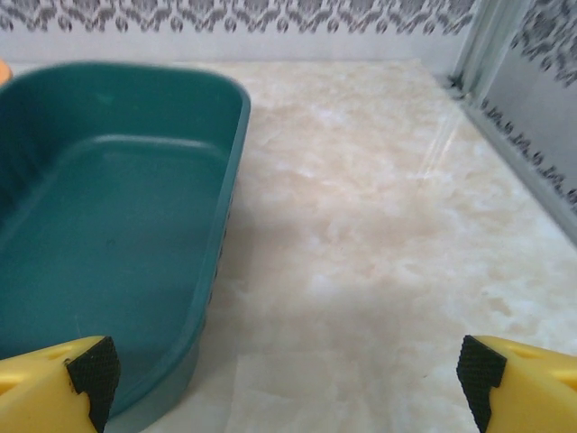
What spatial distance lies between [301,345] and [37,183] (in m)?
0.22

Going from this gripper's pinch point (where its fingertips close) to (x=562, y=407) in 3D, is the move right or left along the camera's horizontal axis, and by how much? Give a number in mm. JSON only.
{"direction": "right", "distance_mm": 47}

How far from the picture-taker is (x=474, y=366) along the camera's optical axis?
8.7 cm

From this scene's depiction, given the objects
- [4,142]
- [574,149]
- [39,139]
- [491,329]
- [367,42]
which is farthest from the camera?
[367,42]

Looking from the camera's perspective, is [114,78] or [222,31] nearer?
[114,78]

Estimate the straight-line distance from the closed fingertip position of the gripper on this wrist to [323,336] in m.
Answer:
0.11

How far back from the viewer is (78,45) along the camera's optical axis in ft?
1.31

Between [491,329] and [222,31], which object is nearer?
[491,329]

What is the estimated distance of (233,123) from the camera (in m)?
0.27

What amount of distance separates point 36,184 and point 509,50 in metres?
0.50

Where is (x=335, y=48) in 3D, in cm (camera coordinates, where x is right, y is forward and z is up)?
(5.8, 43.5, 21.2)

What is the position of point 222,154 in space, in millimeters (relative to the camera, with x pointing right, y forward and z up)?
(-54, 290, 54)

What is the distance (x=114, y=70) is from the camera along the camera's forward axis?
0.26 m

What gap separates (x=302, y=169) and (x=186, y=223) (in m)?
0.11

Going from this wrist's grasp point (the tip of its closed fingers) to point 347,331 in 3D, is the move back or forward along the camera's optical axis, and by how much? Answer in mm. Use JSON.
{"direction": "forward", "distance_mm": 106}

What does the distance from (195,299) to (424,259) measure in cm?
16.3

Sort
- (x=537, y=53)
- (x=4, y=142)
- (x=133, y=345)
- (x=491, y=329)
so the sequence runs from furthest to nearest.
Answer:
1. (x=537, y=53)
2. (x=4, y=142)
3. (x=491, y=329)
4. (x=133, y=345)

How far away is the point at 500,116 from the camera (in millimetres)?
432

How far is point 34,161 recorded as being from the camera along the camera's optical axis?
9.79 inches

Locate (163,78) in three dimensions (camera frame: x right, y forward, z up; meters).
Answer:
(-0.094, 0.266, 0.107)

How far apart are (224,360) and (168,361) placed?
7.2 cm

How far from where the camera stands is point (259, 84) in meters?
0.39

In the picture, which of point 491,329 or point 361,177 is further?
point 361,177

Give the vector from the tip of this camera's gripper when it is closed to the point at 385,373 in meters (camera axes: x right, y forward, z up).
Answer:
(0.050, 0.091, -0.044)

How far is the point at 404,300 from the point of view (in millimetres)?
215

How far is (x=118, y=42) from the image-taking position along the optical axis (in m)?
0.40

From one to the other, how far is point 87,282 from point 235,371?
4.06 inches
